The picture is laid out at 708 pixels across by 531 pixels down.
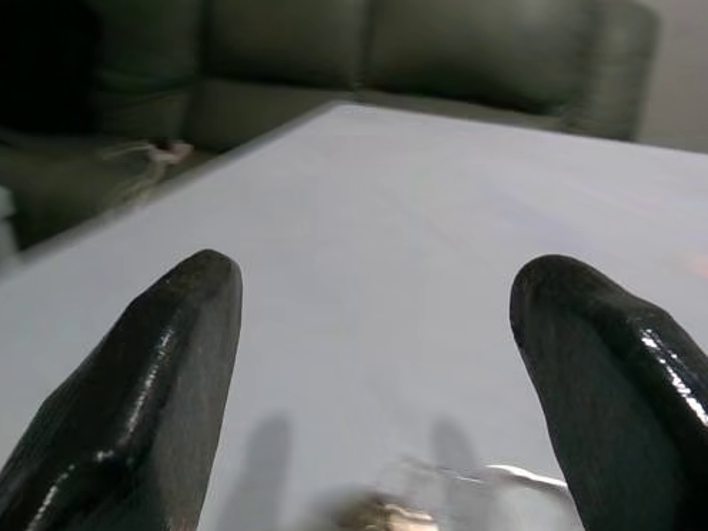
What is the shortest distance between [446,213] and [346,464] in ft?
0.919

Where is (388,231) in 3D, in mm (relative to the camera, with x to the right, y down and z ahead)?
(24, -23, 404)

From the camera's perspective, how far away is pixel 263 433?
0.214 metres

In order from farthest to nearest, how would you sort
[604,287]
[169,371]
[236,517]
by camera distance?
[236,517] → [604,287] → [169,371]

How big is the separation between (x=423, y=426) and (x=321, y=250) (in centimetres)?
16.4

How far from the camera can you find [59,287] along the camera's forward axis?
292 mm

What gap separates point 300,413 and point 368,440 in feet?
0.095

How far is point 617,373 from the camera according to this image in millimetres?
70

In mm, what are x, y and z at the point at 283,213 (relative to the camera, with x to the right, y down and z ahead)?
(-51, -38, 419)

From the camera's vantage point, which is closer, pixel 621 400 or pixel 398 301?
pixel 621 400

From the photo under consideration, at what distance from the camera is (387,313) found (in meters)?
0.303

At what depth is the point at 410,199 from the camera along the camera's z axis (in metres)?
0.471

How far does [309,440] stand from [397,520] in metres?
0.045

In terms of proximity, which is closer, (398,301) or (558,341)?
(558,341)

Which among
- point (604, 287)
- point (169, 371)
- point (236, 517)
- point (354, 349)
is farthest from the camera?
point (354, 349)

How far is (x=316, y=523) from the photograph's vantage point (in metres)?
0.180

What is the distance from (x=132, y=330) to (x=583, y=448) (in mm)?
61

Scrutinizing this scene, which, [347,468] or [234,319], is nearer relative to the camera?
[234,319]

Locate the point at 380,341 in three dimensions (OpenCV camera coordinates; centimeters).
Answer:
(1.2, 3.6, 27.8)

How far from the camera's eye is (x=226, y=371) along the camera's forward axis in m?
0.093

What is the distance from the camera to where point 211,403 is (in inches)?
3.24

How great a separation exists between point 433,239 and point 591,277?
1.022 feet

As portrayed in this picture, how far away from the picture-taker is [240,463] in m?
0.199
